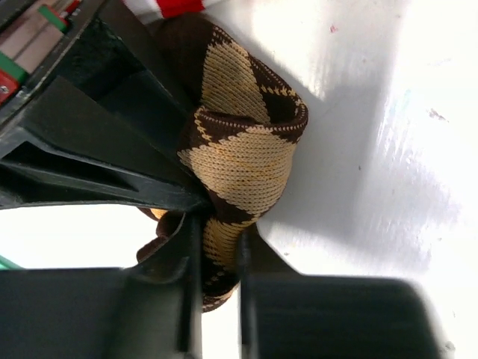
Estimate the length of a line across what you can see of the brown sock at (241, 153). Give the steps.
True span ~ 4.4 cm
Endpoints: (184, 164), (295, 144)
Span in pixels = sqrt((295 - 184)**2 + (164 - 144)**2) = 113 px
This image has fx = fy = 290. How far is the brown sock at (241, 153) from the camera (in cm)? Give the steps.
Distance from the camera = focal length * true span / span in pixels = 290 * 4.4 / 113 = 11.3 cm
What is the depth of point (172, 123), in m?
0.123
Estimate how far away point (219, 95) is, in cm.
12.4
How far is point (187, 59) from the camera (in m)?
0.121
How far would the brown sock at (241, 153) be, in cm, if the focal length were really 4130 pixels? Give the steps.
Distance from the camera = focal length * true span / span in pixels = 4130 * 4.4 / 113 = 160.8 cm
